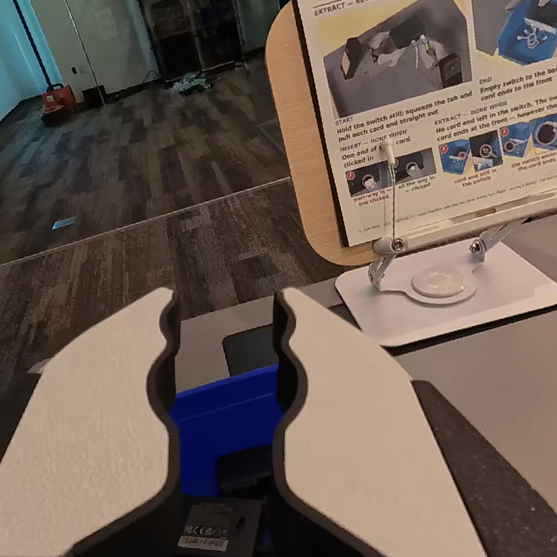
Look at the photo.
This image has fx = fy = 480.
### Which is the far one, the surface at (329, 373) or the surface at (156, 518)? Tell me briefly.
The surface at (329, 373) is further away.

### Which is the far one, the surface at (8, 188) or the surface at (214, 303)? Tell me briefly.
The surface at (8, 188) is further away.

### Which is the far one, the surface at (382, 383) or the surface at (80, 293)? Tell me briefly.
The surface at (80, 293) is further away.

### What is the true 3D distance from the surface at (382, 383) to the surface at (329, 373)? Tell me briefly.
Estimated: 1 cm.

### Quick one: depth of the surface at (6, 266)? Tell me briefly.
Close to 281 cm.

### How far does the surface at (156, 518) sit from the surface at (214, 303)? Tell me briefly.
I'd say 198 cm.

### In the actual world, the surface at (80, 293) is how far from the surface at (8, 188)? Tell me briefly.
It's about 263 cm.

